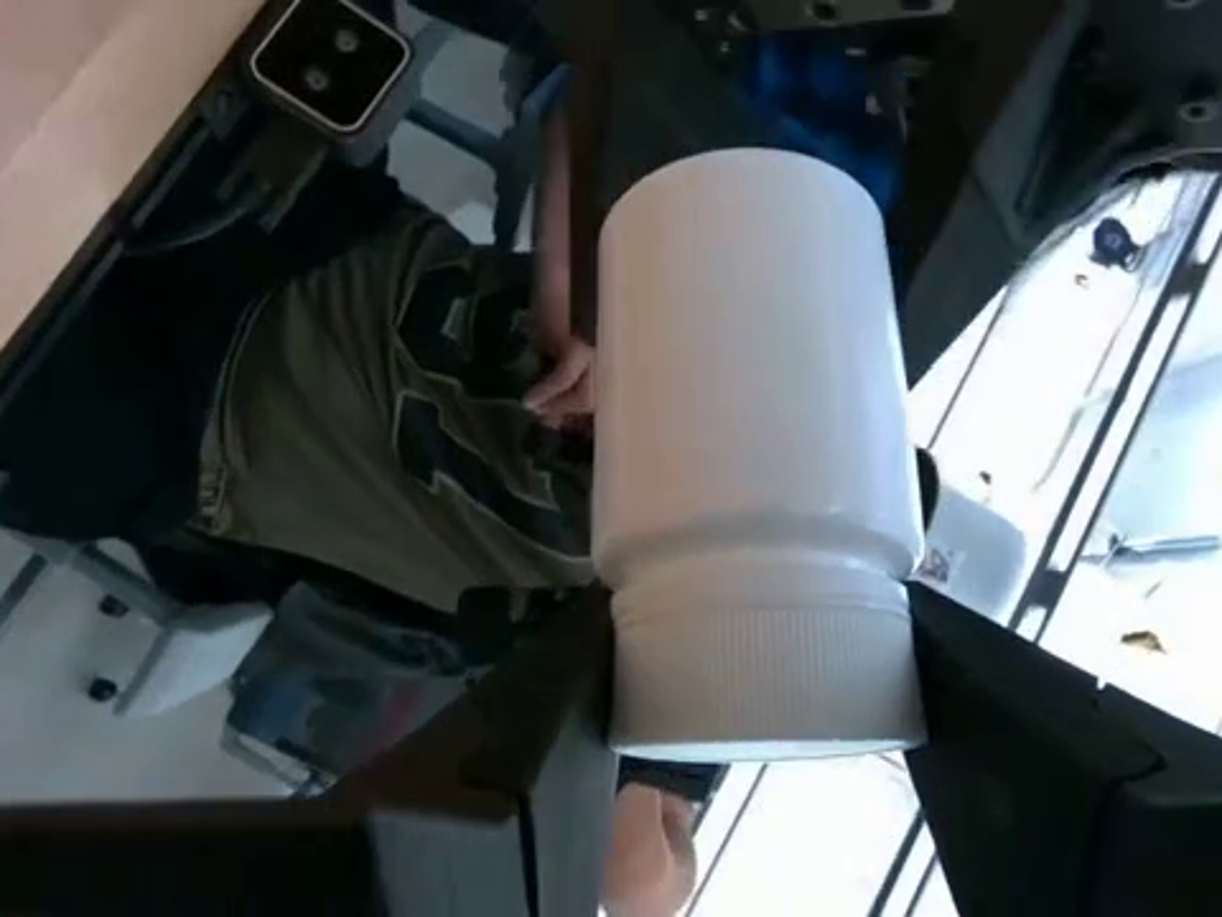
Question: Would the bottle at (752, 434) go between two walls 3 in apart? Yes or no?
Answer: yes

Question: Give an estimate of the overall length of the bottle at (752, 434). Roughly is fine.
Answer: 3 in

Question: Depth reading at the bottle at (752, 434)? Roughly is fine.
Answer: 4 in

